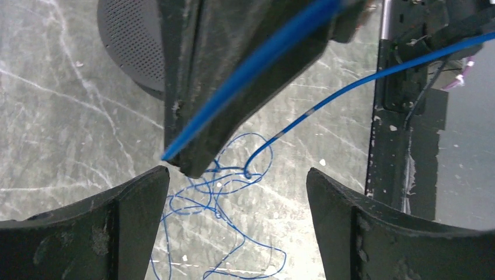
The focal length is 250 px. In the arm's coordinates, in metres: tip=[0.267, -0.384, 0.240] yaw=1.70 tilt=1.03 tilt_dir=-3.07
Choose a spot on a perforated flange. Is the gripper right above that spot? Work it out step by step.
Perforated flange: pixel (128, 17)
Going straight down, the gripper lands at: (228, 175)
Gap right in the image ≈ -0.129 m
Gap up in the image ≈ 0.191 m
Image right, in the arm's axes = (cos(yaw), sin(yaw)) = (cos(1.70), sin(1.70)) = (-0.129, 0.992)
Image up, in the arm's axes = (-sin(yaw), cos(yaw)) = (-0.992, -0.129)
Move = gap right · image right + gap up · image up = -0.129 · (-0.129, 0.992) + 0.191 · (-0.992, -0.129) = (-0.173, -0.153) m
New position = tip + move = (0.267, -0.384) + (-0.173, -0.153) = (0.094, -0.537) m
Distance to move = √((-0.173)² + (-0.153)²) = 0.231 m
Lined up (within 0.02 m)? 0.231 ≥ 0.02, so no
